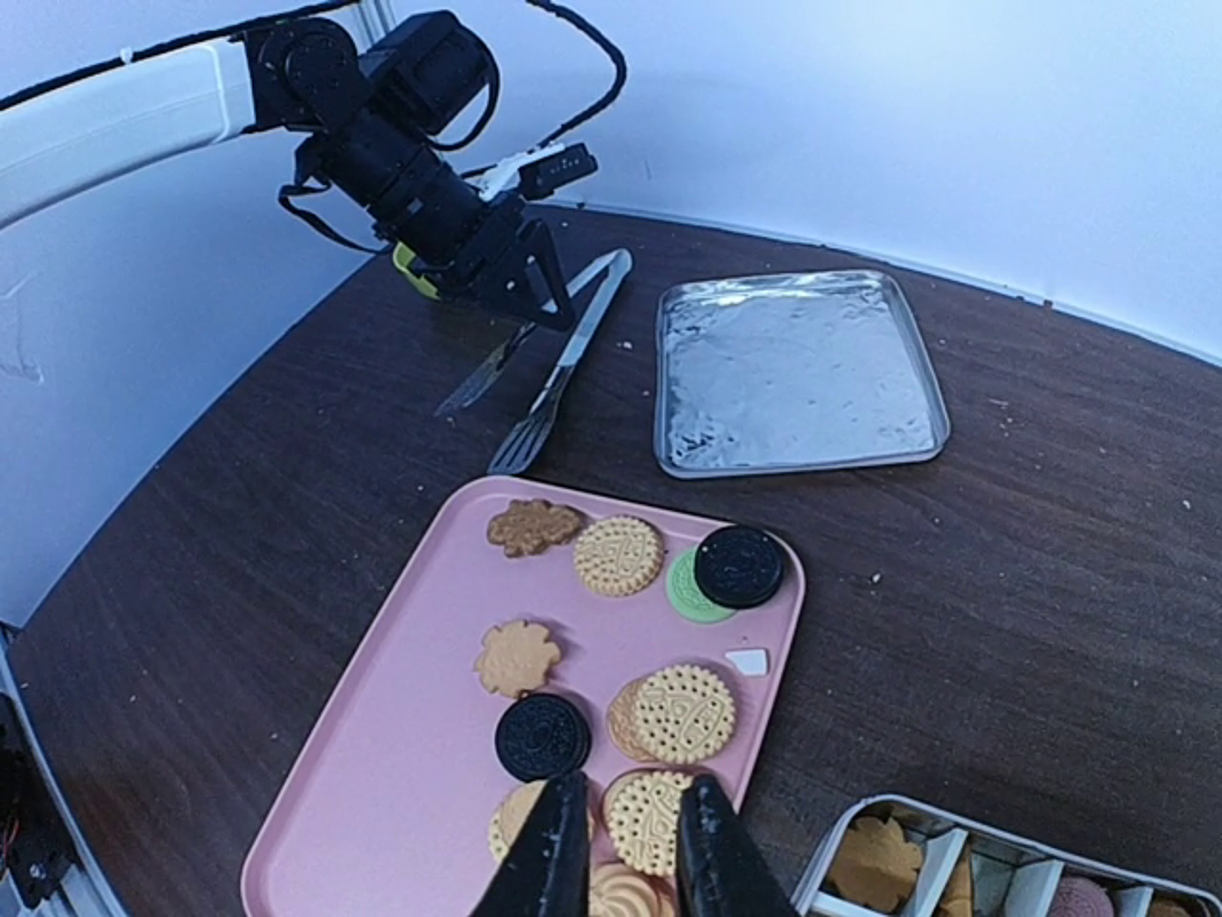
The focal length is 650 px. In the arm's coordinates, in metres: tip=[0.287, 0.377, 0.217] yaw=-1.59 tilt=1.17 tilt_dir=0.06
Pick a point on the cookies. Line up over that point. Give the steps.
Cookies: pixel (680, 711)
Where the gripper would land: (718, 887)
Error right in the picture ≈ -0.012 m
Error up in the picture ≈ 0.081 m
Picture right, in the arm's axes = (cos(yaw), sin(yaw)) = (cos(-1.59), sin(-1.59)) = (-0.019, -1.000)
Picture up, in the arm's axes = (-sin(yaw), cos(yaw)) = (1.000, -0.019)
Move = error right · picture right + error up · picture up = -0.012 · (-0.019, -1.000) + 0.081 · (1.000, -0.019) = (0.081, 0.010) m
Target = tip + move = (0.287, 0.377) + (0.081, 0.010) = (0.368, 0.387) m
Distance to move = √(0.081² + 0.010²) = 0.082 m
Lined up already (within 0.02 m)? 0.082 ≥ 0.02, so no
